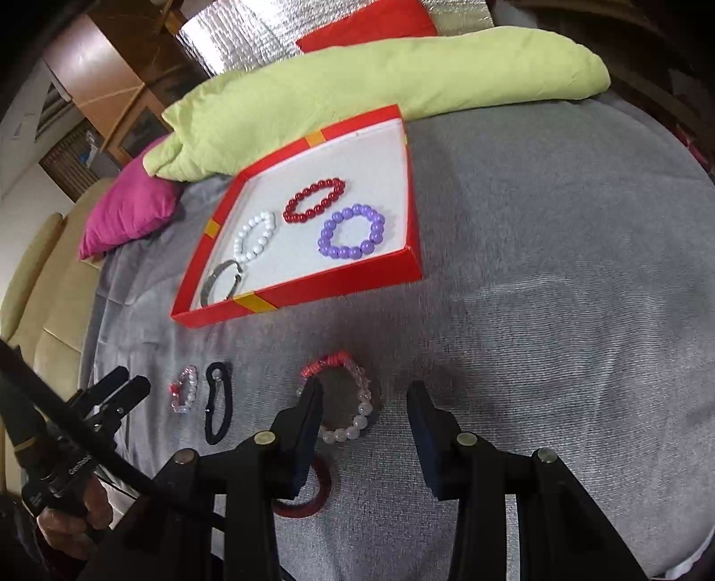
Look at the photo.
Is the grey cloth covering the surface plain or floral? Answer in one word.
Plain
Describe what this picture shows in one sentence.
A black two-jawed gripper reaches over a grey cloth with several bracelets on it, near an open red box with a white interior holding more bracelets, with colourful cushions behind and a hand holding another gripper at the left.
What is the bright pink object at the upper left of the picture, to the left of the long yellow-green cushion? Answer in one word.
Pillow
Looking at this photo, would you say the spot at (460, 319) is nearer to the camera than the spot at (317, 287)?
Yes.
